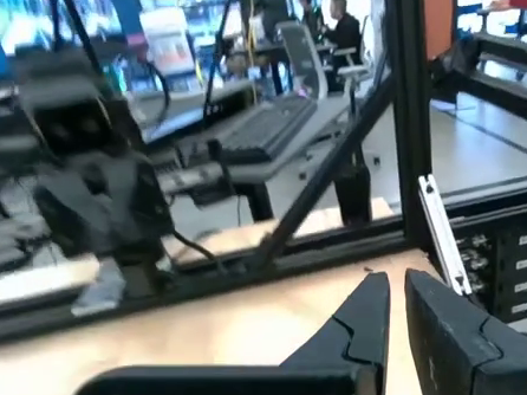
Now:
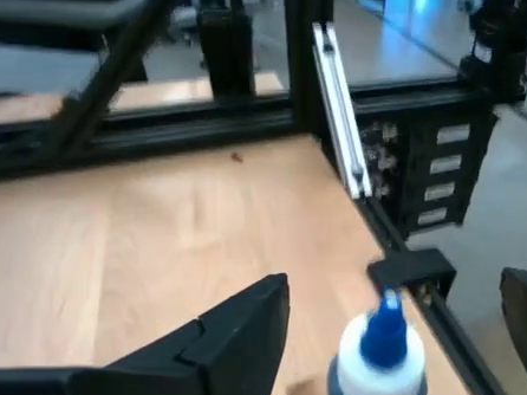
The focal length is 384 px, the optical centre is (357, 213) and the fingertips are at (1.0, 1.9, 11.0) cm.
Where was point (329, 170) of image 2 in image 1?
[436, 275]
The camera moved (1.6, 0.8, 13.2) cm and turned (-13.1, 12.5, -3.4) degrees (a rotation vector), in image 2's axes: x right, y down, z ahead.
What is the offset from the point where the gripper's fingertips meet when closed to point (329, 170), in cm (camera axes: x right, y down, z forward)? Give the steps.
In image 1: (436, 275)
Lens distortion: small
Corrected for the turn = (436, 275) rotated by (13.1, -12.5, 3.4) degrees = (349, 188)
Shift in x = 349 - 329 = 20 px
Pixels from centre = 349 - 357 = -8 px
Depth = (focal length * move right - pixels from centre * move ahead) / shift = (384 * 1.6 - (-8) * 13.2) / 20 = (614.4 - (-105.6)) / 20 = 720 / 20 = 36.0 cm
Right of the camera = (x - centre x) * depth / focal length = (329 - 357) * 36.0 / 384 = -2.6 cm
Down from the camera = (y - centre y) * depth / focal length = (170 - 213) * 36.0 / 384 = -4.0 cm
From the fingertips = (right, down, depth) - fingertips = (-2.6, -4.0, 36.0) - (1.0, 1.9, 11.0) = (-3.6, -5.9, 25.0) cm
Between the fingers? no
